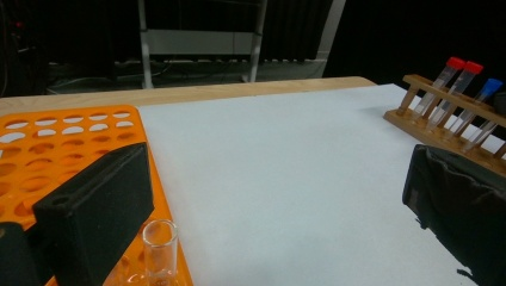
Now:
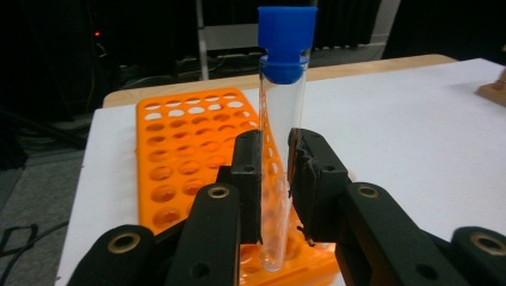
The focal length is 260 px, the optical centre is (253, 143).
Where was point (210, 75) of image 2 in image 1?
[154, 80]
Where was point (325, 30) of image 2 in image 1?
[274, 43]
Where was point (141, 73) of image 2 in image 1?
[74, 73]
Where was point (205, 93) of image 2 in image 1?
[91, 110]
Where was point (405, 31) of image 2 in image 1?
[342, 51]
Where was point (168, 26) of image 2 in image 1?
[106, 25]
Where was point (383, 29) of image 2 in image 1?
[328, 47]
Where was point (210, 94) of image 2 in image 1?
[97, 112]
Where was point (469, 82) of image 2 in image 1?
[380, 106]
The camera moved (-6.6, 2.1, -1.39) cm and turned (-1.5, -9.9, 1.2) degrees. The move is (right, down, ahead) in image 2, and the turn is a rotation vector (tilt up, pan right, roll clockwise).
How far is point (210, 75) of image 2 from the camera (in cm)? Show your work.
Same point in image 1: (154, 80)
Lens distortion: small
Without the rotation = (154, 80) rotated by (1.5, 9.9, -1.2) degrees = (201, 78)
Disparity in x = 201 - 210 = -9 px, too small to triangulate
Depth ≈ 194.3 cm
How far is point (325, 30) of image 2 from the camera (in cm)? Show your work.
Same point in image 1: (274, 43)
Lens distortion: small
Without the rotation = (274, 43) rotated by (1.5, 9.9, -1.2) degrees = (319, 31)
Disparity in x = 319 - 325 = -6 px, too small to triangulate
Depth ≈ 232.5 cm
